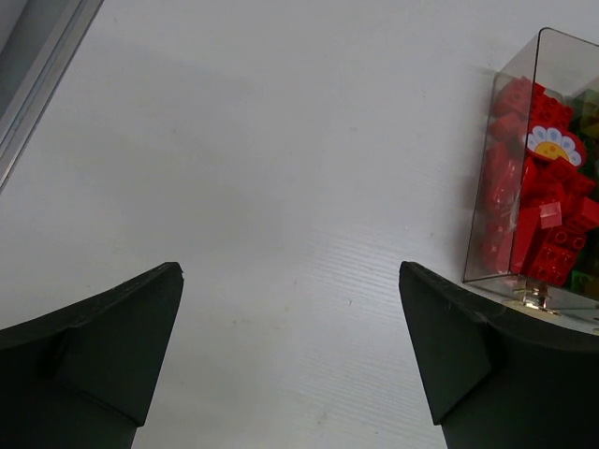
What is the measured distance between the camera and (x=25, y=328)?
0.08m

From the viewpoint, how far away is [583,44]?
319mm

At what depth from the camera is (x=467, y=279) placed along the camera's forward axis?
30.9 centimetres

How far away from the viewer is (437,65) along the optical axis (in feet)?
1.18

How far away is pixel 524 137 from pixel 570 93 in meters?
0.14

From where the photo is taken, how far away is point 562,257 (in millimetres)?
293

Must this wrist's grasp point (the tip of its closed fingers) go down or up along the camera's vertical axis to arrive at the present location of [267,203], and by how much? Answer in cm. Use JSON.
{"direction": "up", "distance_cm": 3.8}

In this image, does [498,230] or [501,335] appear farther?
[498,230]

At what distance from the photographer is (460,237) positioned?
32.0 cm

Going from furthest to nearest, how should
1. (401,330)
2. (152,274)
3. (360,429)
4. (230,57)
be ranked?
(230,57), (401,330), (360,429), (152,274)

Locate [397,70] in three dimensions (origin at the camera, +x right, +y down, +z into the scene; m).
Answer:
(0.092, -0.154, 0.352)

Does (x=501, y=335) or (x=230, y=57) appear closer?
(x=501, y=335)

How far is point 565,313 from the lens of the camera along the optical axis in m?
0.30

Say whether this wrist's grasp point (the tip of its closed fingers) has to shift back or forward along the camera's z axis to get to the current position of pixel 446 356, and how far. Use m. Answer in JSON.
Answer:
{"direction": "back", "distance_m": 0.047}

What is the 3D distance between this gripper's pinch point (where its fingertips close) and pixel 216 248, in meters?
0.15

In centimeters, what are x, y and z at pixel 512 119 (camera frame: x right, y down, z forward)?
(18.2, -9.6, 31.4)

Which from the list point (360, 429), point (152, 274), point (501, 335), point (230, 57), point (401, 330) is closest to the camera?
point (501, 335)

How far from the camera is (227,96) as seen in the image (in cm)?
32.1

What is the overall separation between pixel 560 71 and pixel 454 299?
370mm

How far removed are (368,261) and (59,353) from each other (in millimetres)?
250

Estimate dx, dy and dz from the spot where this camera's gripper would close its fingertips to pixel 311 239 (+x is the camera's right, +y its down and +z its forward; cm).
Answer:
(1.3, -0.8, 15.1)

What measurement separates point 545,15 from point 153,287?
0.49 m

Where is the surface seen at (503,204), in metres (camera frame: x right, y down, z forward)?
(0.159, -0.020, 0.288)

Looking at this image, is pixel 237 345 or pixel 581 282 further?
pixel 581 282

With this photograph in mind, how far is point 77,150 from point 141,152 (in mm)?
50

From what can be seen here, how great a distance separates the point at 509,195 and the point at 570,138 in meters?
0.10

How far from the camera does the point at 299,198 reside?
308 millimetres
